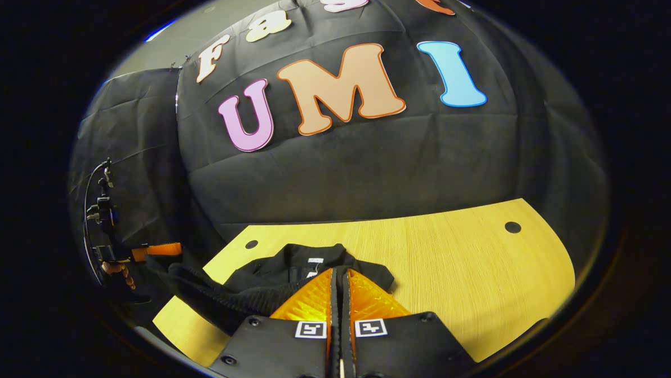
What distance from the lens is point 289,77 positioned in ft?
1.734

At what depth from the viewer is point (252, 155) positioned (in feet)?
2.262

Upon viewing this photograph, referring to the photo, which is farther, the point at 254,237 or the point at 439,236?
the point at 254,237

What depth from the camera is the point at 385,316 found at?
69 millimetres

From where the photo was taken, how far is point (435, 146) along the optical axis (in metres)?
0.504

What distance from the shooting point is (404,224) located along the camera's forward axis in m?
0.505

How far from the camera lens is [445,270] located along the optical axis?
0.302 meters

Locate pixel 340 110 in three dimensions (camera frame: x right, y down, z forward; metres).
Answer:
(0.015, -0.283, 0.543)

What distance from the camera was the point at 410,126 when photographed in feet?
1.658

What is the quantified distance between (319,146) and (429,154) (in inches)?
14.01

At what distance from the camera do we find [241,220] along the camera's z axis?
847 mm

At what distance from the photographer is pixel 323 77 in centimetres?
50.5

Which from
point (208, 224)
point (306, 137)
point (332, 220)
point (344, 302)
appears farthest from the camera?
point (208, 224)

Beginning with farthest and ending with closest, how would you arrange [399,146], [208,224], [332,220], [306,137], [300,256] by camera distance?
[208,224] → [332,220] → [306,137] → [399,146] → [300,256]

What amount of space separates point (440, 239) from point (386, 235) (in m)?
0.151

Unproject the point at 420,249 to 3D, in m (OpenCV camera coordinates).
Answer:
(0.205, 0.160, 0.390)

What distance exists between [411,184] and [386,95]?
331 millimetres

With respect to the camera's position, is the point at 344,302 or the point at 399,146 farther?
the point at 399,146

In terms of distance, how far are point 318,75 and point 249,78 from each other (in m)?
0.303

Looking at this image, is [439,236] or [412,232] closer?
[439,236]

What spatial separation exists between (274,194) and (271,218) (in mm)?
134

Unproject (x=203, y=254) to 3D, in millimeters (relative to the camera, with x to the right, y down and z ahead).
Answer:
(-859, 448, 895)

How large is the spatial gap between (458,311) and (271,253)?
53.7cm
